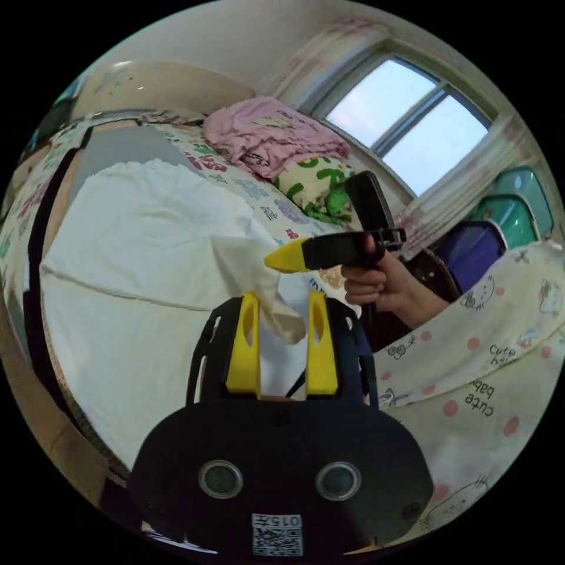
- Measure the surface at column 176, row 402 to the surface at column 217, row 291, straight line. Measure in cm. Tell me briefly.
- Roughly 23.6 centimetres in a straight line.
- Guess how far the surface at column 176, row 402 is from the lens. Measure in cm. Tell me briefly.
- Approximately 19.4 centimetres.
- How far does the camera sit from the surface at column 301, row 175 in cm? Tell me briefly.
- Looks like 93.1 centimetres.
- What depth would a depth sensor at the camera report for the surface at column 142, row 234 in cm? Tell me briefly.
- Roughly 29.9 centimetres from the viewpoint.
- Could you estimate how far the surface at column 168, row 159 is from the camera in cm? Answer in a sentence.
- The camera is 52.3 centimetres from the surface at column 168, row 159.
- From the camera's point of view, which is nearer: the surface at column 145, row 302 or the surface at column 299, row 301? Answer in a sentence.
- The surface at column 145, row 302 is closest.
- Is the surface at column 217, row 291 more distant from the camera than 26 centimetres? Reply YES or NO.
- YES
